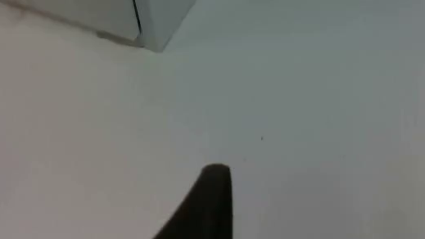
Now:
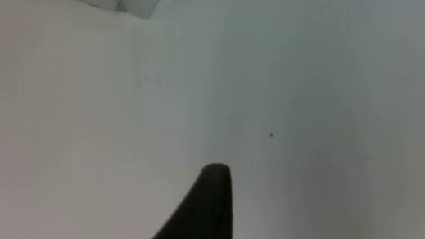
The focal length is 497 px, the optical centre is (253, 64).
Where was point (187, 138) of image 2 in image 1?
[190, 141]
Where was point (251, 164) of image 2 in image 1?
[246, 161]
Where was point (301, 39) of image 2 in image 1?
[288, 69]
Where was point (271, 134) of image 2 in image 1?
[263, 138]
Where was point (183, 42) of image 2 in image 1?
[190, 70]
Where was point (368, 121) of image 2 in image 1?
[347, 129]
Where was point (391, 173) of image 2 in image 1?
[367, 169]
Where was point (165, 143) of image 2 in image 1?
[171, 144]
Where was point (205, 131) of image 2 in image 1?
[205, 135]
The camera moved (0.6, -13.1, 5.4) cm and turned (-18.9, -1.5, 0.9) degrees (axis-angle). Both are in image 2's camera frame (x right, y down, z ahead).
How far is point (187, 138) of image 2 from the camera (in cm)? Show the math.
Same point in image 1: (190, 141)
Lens distortion: small
With the camera's turn undone = (190, 141) rotated by (18.9, 1.5, -0.9) degrees = (203, -24)
Parallax in y = -24 − 138 = -162 px
Pixels from centre = -24 − 64 = -88 px
Depth = (focal length × move down − pixels from centre × move ahead) ÷ parallax = (497 × (-13.1) − (-88) × 5.4) ÷ (-162) = (-6510.7 − (-475.2)) ÷ (-162) = -6035.5 ÷ (-162) = 37.3 cm
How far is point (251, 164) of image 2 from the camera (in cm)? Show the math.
Same point in image 1: (246, 161)
Lens distortion: small
With the camera's turn undone = (246, 161) rotated by (18.9, 1.5, -0.9) degrees = (259, -5)
Parallax in y = -5 − 164 = -169 px
Pixels from centre = -5 − 64 = -69 px
Depth = (focal length × move down − pixels from centre × move ahead) ÷ parallax = (497 × (-13.1) − (-69) × 5.4) ÷ (-169) = (-6510.7 − (-372.6)) ÷ (-169) = -6138.1 ÷ (-169) = 36.3 cm
